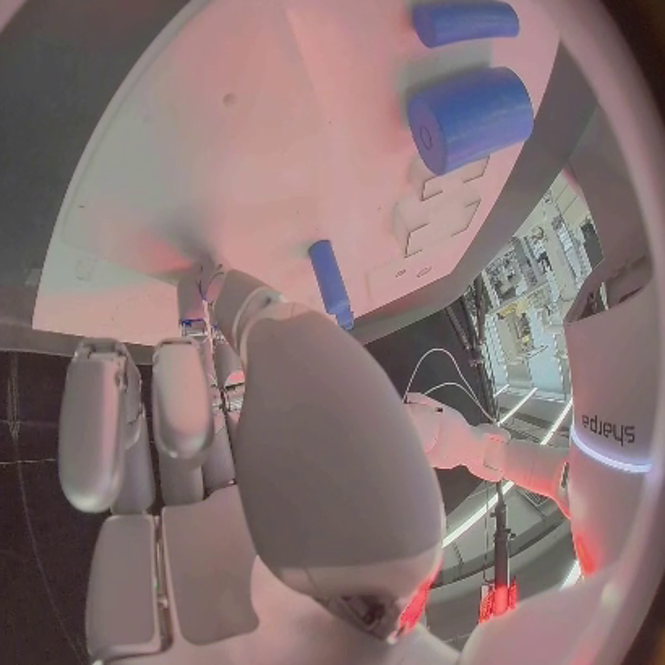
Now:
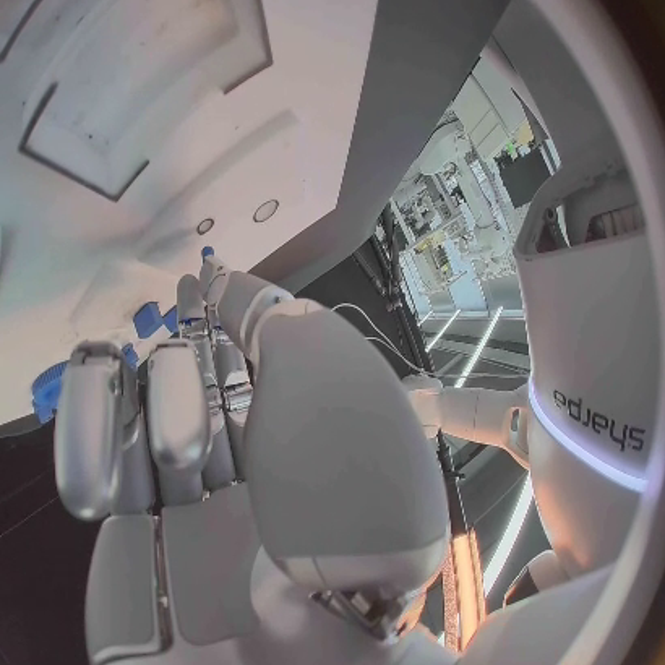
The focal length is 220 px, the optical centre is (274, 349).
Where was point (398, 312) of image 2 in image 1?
[478, 369]
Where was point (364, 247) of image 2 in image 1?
[455, 303]
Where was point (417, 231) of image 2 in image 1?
[502, 294]
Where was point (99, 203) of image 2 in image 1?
[379, 247]
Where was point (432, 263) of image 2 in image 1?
[514, 332]
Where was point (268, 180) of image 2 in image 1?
[431, 256]
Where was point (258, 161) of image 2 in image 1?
[433, 247]
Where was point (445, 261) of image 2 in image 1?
[527, 332]
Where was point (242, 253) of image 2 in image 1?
[397, 291]
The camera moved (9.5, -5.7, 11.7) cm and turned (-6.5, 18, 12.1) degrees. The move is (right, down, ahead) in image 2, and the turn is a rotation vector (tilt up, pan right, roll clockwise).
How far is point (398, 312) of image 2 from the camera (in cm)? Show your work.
In image 1: (478, 369)
Lens distortion: too large to triangulate
Depth: about 66.5 cm
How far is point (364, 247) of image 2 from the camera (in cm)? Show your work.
In image 1: (455, 303)
Lens distortion: too large to triangulate
Depth: about 68.9 cm
